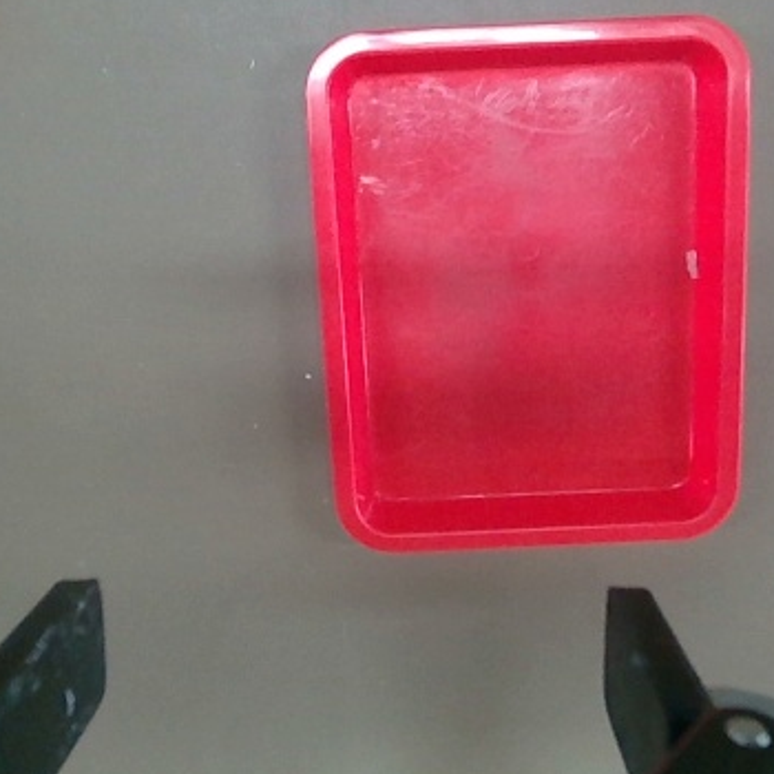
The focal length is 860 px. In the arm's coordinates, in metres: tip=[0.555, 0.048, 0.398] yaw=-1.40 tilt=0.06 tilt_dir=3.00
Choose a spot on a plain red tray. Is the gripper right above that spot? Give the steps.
Plain red tray: at (534, 184)
Where the gripper would land: (407, 279)
Gap right in the picture ≈ 0.081 m
Gap up in the picture ≈ 0.061 m
Picture right, in the arm's axes = (cos(yaw), sin(yaw)) = (cos(-1.40), sin(-1.40)) = (0.170, -0.985)
Picture up, in the arm's axes = (-sin(yaw), cos(yaw)) = (0.985, 0.170)
Move = gap right × picture right + gap up × picture up = 0.081 × (0.170, -0.985) + 0.061 × (0.985, 0.170) = (0.074, -0.069) m
New position = tip + move = (0.555, 0.048) + (0.074, -0.069) = (0.629, -0.021) m
Distance to move = √(0.074² + (-0.069)²) = 0.101 m
Lined up (within 0.02 m)? 0.101 ≥ 0.02, so no
